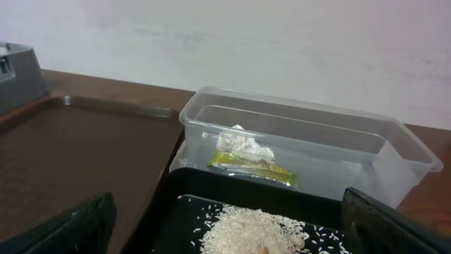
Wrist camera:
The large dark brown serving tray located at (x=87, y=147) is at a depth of 0.378 m.
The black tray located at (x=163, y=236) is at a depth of 0.257 m.
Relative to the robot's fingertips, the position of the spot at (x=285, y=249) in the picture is lower.
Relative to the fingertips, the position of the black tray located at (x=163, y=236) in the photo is lower.
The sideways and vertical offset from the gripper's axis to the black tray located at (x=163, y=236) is 0.068 m left and 0.149 m down.
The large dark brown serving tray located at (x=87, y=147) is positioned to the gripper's left.
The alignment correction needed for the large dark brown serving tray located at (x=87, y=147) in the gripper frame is 0.229 m left and 0.118 m down.
